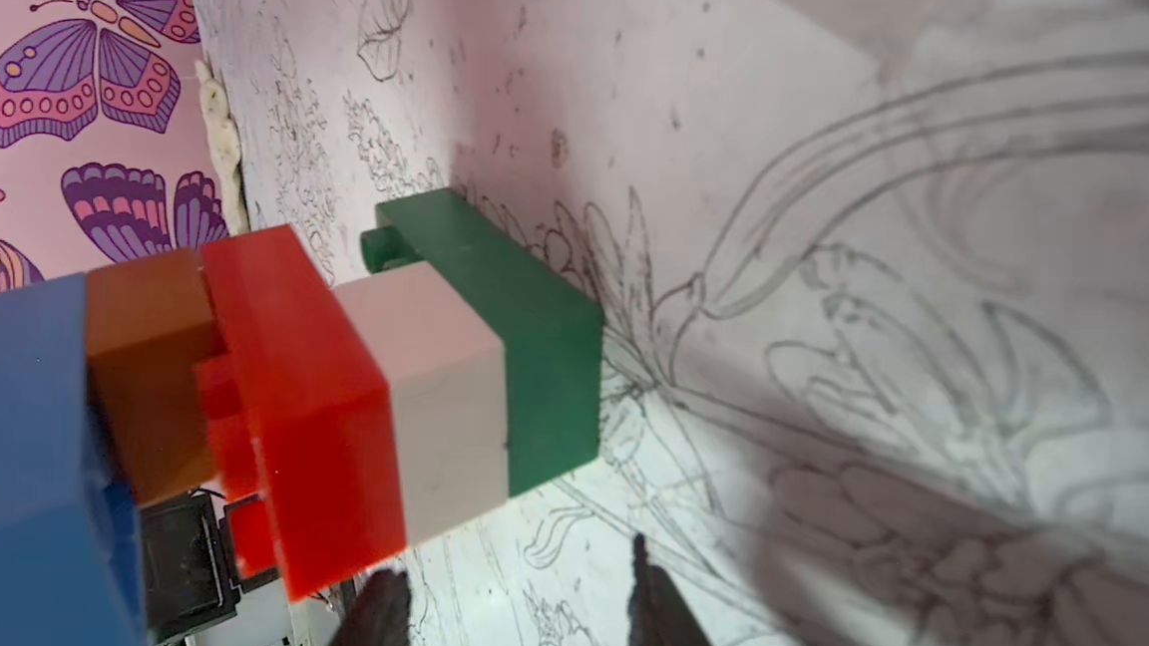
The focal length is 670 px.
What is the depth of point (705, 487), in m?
0.100
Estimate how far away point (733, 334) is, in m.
0.089
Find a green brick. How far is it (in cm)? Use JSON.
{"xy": [546, 322], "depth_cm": 11.2}
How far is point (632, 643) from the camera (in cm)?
9.5
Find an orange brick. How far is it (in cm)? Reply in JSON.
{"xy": [147, 305], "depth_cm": 12.0}
